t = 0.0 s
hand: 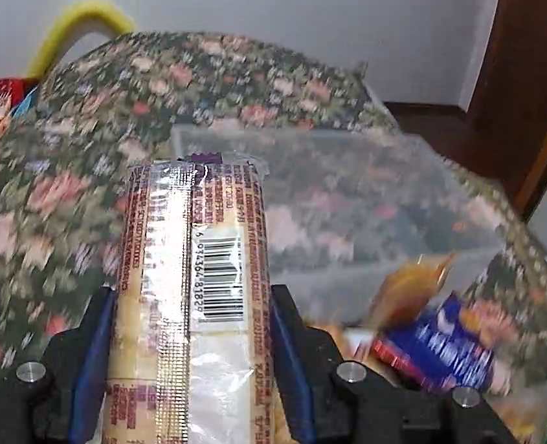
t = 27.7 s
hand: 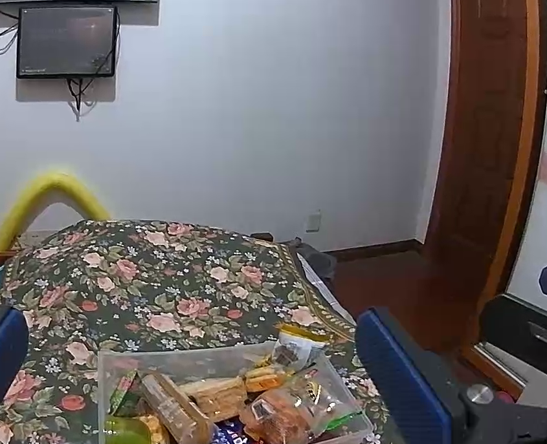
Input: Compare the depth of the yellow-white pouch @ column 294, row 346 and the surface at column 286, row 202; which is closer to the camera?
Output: yellow-white pouch @ column 294, row 346
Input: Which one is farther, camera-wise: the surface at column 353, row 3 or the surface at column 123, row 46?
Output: surface at column 353, row 3
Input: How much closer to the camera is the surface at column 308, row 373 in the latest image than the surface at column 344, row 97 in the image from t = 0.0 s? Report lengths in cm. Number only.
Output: 30.4
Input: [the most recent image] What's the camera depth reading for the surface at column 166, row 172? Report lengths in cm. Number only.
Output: 165.6
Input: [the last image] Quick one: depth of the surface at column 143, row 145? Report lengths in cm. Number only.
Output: 157.1
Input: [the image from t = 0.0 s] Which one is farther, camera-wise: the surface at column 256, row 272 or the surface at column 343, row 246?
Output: surface at column 343, row 246
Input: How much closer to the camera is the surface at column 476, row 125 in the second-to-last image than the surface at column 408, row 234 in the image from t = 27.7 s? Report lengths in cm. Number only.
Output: 36.3
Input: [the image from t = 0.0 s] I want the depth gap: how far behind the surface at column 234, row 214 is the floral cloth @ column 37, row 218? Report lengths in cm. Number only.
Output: 19.0
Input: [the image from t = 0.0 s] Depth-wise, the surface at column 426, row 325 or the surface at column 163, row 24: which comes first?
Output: surface at column 426, row 325
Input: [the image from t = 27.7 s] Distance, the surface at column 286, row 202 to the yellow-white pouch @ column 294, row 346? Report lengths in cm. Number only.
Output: 157.5
